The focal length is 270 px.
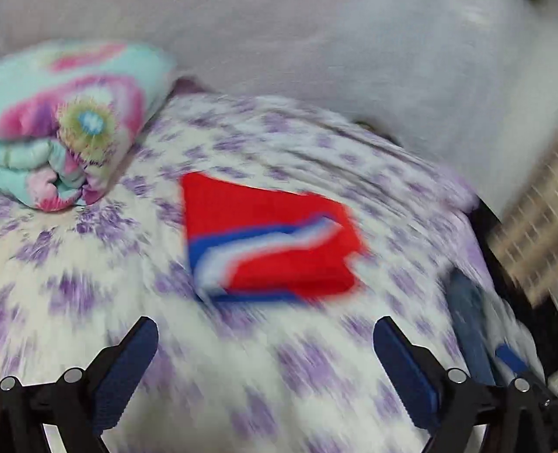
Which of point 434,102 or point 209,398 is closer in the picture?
point 209,398

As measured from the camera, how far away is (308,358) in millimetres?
266

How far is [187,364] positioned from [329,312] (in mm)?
190

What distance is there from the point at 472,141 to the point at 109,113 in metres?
1.083

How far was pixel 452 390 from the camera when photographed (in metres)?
0.057

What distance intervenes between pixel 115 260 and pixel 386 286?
402 mm

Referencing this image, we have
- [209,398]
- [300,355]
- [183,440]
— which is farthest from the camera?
[300,355]

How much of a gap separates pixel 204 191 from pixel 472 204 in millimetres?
910

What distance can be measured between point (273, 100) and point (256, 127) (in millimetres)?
95

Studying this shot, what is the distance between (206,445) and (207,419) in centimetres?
2.5

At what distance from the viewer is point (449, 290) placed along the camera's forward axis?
1.495 ft

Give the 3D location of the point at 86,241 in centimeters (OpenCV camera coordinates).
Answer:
(-20.0, 1.3, 22.8)

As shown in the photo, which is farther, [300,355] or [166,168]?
[166,168]

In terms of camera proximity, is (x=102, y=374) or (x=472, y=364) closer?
(x=102, y=374)

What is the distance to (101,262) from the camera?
0.739 feet

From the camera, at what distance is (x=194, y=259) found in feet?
0.916

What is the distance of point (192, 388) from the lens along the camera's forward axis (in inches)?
7.60

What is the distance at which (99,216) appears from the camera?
26.0 centimetres

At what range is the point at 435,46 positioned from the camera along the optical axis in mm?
529

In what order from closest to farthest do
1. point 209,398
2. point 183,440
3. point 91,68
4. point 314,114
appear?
point 183,440 < point 209,398 < point 91,68 < point 314,114

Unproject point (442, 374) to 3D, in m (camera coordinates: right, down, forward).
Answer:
(0.055, 0.047, 0.066)

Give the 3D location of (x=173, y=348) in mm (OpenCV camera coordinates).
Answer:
(-97, 112, 213)

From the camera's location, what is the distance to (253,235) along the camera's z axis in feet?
1.053
